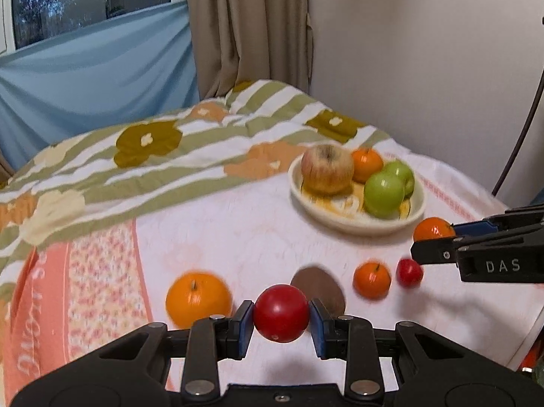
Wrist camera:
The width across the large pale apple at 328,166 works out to seventy-one millimetres.
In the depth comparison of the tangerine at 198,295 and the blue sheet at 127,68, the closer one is the tangerine.
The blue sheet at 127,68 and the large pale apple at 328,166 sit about one thousand three hundred forty-eight millimetres from each other.
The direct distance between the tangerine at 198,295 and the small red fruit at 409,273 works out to two hundred thirteen millimetres.
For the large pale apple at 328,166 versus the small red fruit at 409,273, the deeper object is the large pale apple.
